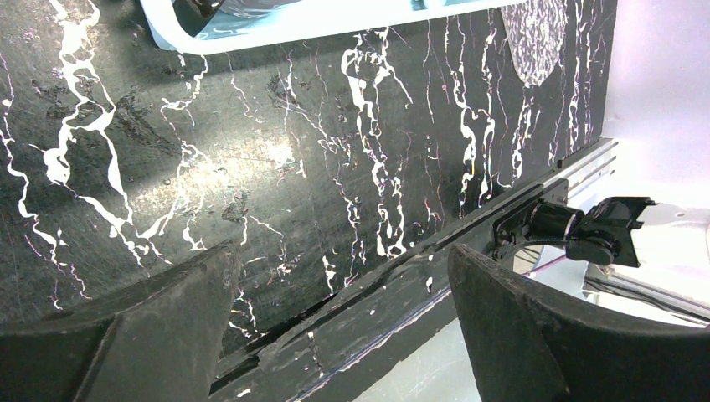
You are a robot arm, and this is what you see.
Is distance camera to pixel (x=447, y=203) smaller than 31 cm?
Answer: nope
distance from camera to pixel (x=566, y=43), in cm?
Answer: around 50.0 cm
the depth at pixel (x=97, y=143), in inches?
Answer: around 8.4 in
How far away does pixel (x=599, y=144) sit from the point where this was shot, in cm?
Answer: around 66.6 cm
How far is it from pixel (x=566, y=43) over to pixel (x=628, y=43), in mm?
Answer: around 194 mm
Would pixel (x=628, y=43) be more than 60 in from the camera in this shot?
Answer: nope
